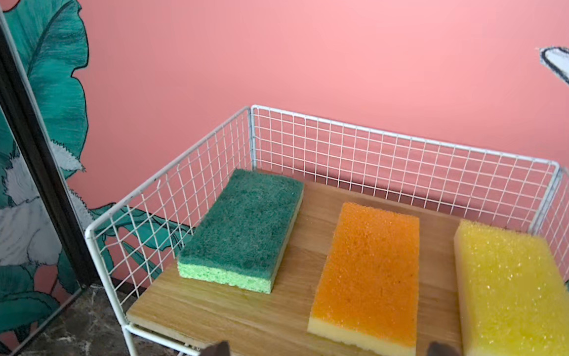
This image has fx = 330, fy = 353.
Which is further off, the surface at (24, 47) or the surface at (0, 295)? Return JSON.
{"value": "surface at (0, 295)"}
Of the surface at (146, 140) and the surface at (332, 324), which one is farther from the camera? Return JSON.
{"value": "surface at (146, 140)"}
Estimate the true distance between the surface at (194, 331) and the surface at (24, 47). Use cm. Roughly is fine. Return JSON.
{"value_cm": 59}
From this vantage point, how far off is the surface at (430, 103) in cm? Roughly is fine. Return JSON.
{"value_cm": 40}
